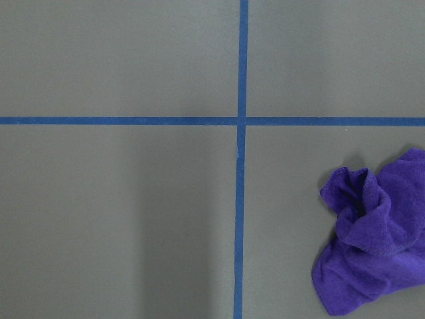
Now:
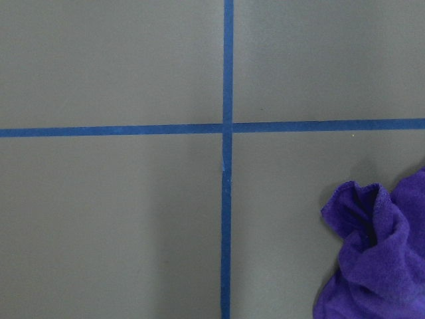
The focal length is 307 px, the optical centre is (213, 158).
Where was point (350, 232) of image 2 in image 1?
[343, 208]
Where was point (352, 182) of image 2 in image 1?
[345, 168]
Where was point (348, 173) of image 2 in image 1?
[341, 161]
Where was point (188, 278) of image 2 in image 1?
[206, 249]
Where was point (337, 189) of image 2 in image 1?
[333, 173]
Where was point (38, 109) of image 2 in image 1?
[68, 100]
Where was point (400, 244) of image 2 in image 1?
[385, 213]
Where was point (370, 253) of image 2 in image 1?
[362, 221]
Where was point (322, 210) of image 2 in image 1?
[321, 190]
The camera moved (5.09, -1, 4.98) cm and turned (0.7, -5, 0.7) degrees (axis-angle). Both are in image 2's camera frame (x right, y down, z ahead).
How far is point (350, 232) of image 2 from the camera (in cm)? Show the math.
Match in image 1: (343, 208)
Lens distortion: small
Corrected for the turn = (343, 208) rotated by (-0.7, 5, -0.7) degrees = (377, 212)
Shift in x = 377 − 350 = 27 px
Pixels from centre = 377 − 213 = 164 px
Depth = (focal length × move right − pixels from centre × move ahead) / shift = (307 × 5.09 − 164 × 4.98) / 27 = (1562.63 − 816.72) / 27 = 745.91 / 27 = 27.6 cm
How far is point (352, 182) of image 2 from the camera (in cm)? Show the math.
Match in image 1: (345, 168)
Lens distortion: small
Corrected for the turn = (345, 168) rotated by (-0.7, 5, -0.7) degrees = (378, 170)
Shift in x = 378 − 352 = 26 px
Pixels from centre = 378 − 213 = 165 px
Depth = (focal length × move right − pixels from centre × move ahead) / shift = (307 × 5.09 − 165 × 4.98) / 26 = (1562.63 − 821.7) / 26 = 740.93 / 26 = 28.5 cm
